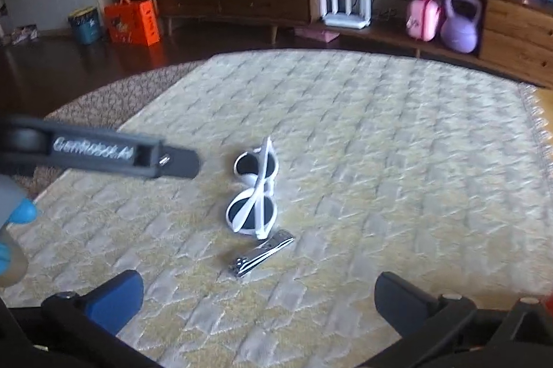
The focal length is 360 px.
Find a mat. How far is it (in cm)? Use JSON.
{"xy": [413, 161], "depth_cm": 33.8}
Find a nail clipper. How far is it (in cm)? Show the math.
Pixel: (263, 252)
Endpoints: (232, 271), (290, 232)
Apparent size = √((290 − 232)² + (271 − 232)²) = 70 px
Real size ≈ 5.6 cm
Distance = focal length × real size / apparent size = 360 × 5.6 / 70 = 28.8 cm
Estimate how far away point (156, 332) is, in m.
0.23
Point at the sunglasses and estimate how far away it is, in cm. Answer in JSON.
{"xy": [254, 195], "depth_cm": 29.3}
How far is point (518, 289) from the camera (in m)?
0.22
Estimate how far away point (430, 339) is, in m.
0.07
